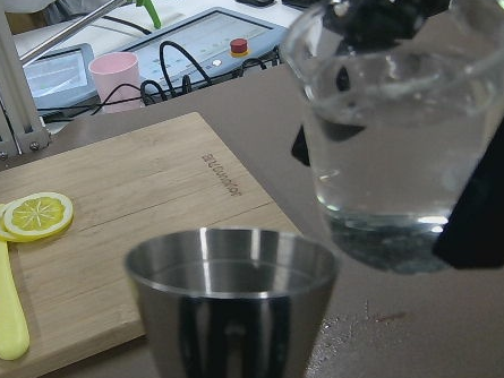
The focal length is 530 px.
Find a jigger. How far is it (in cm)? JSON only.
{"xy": [232, 300], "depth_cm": 10.0}
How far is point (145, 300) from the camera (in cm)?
10.9
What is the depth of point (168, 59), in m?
0.901
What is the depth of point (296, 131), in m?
0.541
